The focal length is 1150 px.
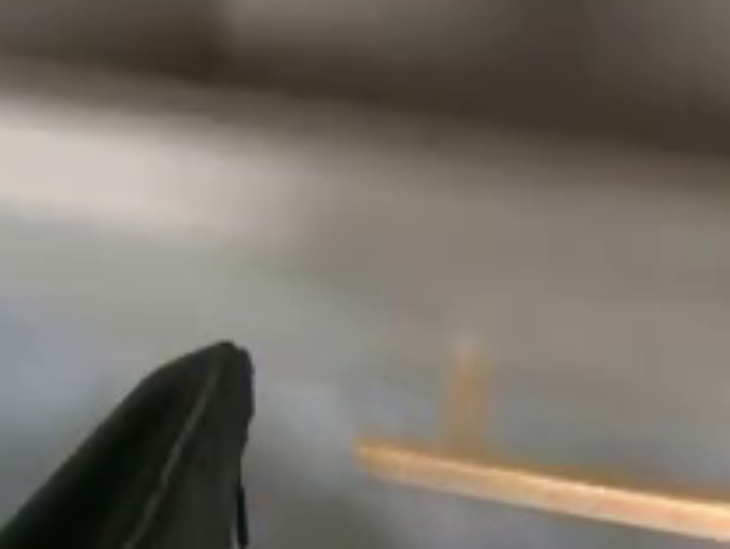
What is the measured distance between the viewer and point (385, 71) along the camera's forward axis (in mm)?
429

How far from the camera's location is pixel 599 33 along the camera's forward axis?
1.353 feet

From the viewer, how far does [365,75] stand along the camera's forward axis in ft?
1.41

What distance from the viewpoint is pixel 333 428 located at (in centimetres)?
76.5
